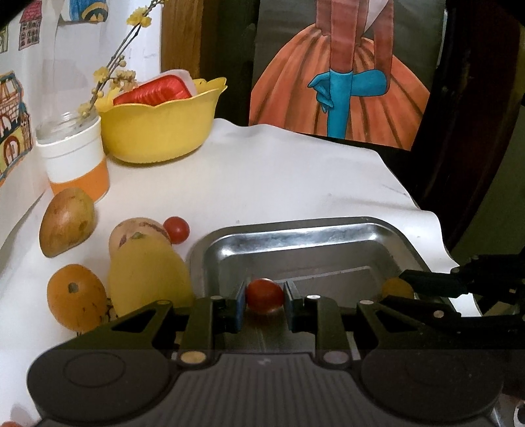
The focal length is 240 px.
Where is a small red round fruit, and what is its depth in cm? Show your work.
Location: (176, 226)
Edges: (171, 216), (183, 241)
Size in pixels = sqrt((183 - 171)^2 + (241 - 216)^2) = 28 px
Actual size: about 2.4 cm
Depth = focal length * actual size / size in pixels = 240 * 2.4 / 28 = 20.6 cm
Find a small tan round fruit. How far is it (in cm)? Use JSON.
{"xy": [77, 300], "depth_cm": 11.6}
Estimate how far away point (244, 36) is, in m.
0.49
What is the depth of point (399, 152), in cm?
75.9
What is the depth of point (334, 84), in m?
0.59
